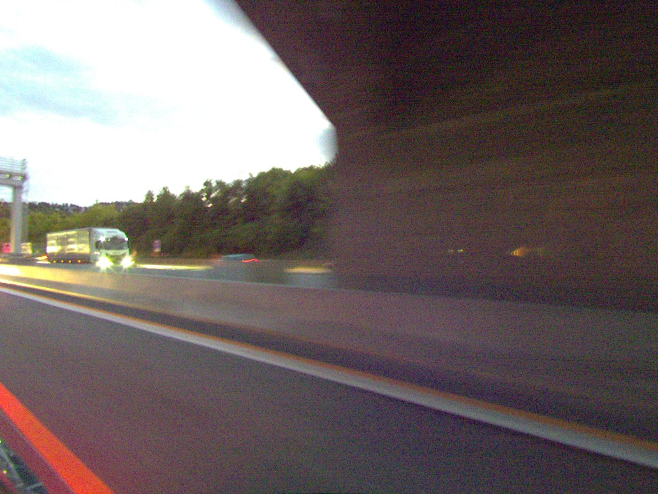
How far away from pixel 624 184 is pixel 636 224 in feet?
2.07

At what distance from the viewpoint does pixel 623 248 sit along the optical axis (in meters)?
6.21

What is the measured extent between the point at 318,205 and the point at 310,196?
6.04 meters

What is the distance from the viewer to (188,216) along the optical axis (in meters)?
65.8

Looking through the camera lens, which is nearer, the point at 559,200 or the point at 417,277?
the point at 559,200

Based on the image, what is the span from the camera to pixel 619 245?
20.6ft

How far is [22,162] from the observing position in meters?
27.3

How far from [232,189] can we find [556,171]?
5742 centimetres

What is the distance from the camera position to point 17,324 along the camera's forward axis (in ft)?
27.3

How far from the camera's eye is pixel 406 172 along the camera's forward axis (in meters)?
8.70

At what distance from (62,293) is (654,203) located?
52.5 feet

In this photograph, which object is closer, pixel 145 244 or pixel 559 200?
pixel 559 200

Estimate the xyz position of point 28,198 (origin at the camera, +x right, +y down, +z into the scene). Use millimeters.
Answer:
(-19863, -3141, 26980)

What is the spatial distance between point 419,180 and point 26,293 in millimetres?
14387

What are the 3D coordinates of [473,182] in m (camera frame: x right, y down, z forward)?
(2.75, -1.19, 7.83)

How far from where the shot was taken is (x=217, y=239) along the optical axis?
5799 centimetres

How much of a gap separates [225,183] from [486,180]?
58.2 metres

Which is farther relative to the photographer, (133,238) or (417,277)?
(133,238)

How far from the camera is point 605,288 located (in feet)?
20.7

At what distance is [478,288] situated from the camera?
7.55m

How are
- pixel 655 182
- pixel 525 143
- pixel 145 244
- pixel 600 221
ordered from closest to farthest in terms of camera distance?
pixel 655 182 → pixel 600 221 → pixel 525 143 → pixel 145 244

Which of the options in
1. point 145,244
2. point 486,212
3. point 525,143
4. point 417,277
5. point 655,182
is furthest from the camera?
point 145,244

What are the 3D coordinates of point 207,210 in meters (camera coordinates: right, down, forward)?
(-19.99, -5.91, 67.51)
